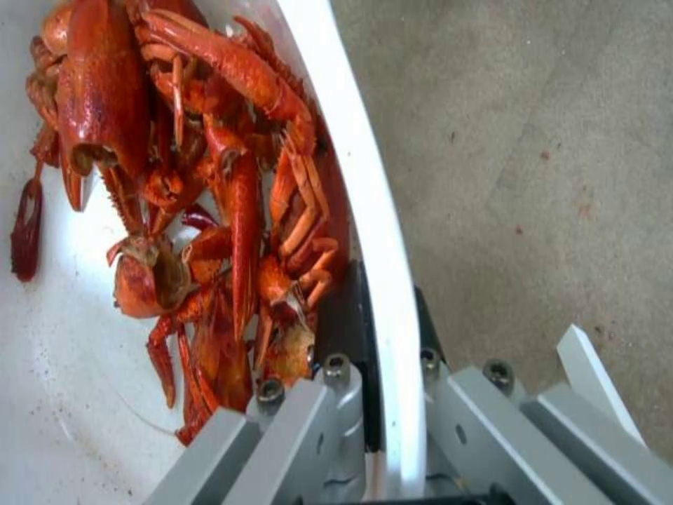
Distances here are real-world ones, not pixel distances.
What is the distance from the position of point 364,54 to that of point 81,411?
677 mm

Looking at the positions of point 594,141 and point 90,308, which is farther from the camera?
point 594,141

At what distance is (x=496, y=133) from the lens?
2.137ft

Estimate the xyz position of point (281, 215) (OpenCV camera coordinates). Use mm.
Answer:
(-21, -11, 129)

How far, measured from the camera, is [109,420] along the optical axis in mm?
178

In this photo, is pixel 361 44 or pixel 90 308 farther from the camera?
pixel 361 44

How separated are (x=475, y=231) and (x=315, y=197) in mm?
628

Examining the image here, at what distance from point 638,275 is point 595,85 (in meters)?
0.27

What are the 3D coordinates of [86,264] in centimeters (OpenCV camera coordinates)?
(-12.9, 0.4, 17.3)

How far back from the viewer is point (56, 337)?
175 millimetres

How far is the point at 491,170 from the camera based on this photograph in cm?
66.3

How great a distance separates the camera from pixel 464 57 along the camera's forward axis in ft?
2.14

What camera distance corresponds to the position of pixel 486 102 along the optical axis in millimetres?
651

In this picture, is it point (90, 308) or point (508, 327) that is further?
point (508, 327)

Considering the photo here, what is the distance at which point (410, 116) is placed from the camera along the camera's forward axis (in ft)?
2.29

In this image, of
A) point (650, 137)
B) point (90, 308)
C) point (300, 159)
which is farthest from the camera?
point (650, 137)

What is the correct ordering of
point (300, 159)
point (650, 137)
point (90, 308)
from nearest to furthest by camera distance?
point (300, 159)
point (90, 308)
point (650, 137)

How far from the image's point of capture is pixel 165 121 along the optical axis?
0.448 ft

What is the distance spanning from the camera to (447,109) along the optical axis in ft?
2.21

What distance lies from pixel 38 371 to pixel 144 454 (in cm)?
6.3

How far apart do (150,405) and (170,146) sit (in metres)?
0.10

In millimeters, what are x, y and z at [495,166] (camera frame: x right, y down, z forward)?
(304, -125, 660)

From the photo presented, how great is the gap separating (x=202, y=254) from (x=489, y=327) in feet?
2.23
